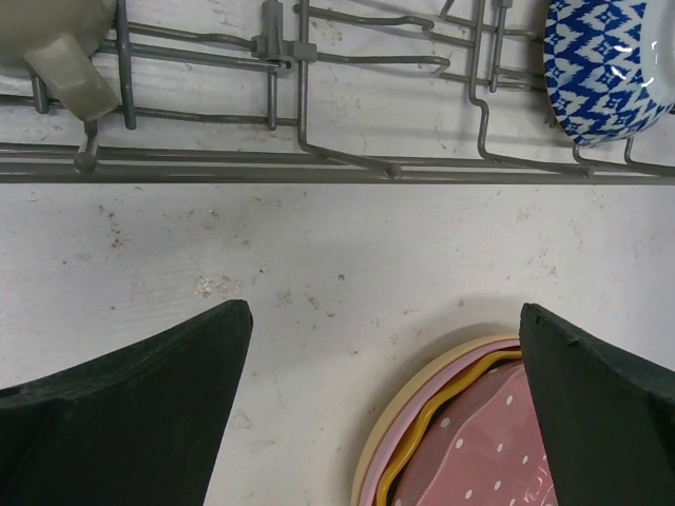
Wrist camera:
Prompt: If the camera turned toward the pink plate located at [478, 464] and badly overshot, from which edge of the view would the pink plate located at [478, 464] leave, right or left?
Response: Left

Prompt: If one arm comes in from the left edge of the photo and another from the right, which arm is farther from the pink plate located at [478, 464], right or left?
Response: Left

Prompt: Which way should the mug located at [39, 36] be pushed to move it toward the nearest side edge of the photo, left or right?
Response: Left

